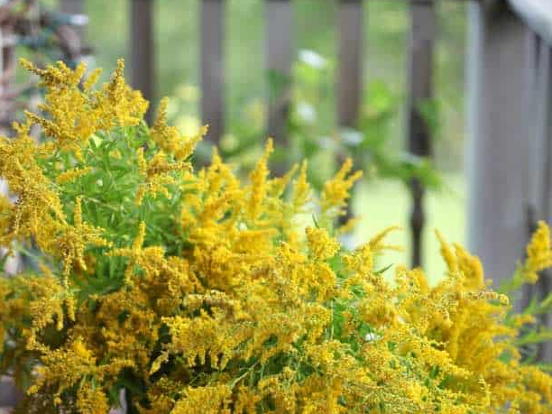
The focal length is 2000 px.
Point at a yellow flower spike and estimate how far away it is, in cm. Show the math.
Pixel: (258, 183)
Edge pixels: (251, 221), (269, 138)
Apparent size = sqrt((269 - 251)^2 + (221 - 138)^2) = 85 px
Actual size ≈ 8.9 cm
Depth = focal length * actual size / apparent size = 2000 * 8.9 / 85 = 209.4 cm
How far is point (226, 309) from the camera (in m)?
1.97
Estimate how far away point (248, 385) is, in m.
2.00
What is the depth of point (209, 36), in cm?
334.5
